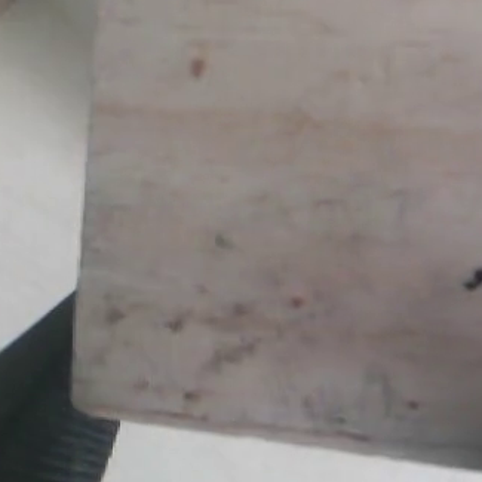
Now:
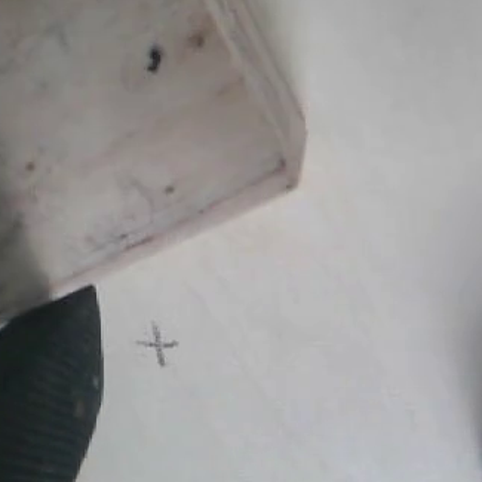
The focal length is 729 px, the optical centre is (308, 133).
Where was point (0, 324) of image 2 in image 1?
on the gripper
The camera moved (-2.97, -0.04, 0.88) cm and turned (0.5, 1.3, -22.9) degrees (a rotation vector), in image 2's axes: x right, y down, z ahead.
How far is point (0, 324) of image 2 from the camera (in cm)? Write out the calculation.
Match in image 1: it moves with the camera, so can't triangulate
Depth: about 10.3 cm
